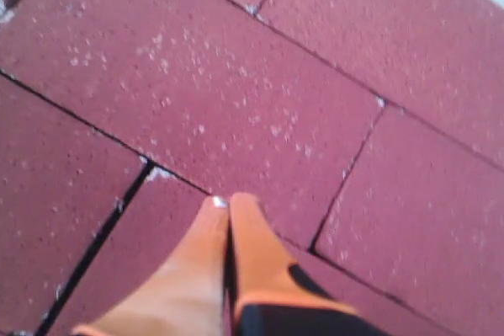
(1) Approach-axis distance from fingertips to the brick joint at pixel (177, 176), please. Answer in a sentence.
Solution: Along the gripper's pointing direction, the brick joint at pixel (177, 176) lies ahead of the fingertips by 12.4 centimeters.
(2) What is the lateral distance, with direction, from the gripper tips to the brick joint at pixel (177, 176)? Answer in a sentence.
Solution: The off-center distance of the brick joint at pixel (177, 176) from the gripper centerline is 3.3 centimeters to the left.
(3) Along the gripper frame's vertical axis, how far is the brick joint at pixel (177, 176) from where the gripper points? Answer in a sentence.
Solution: The up/down move of the end effector in its own frame that lines it up with the brick joint at pixel (177, 176) is 5.2 centimeters down.
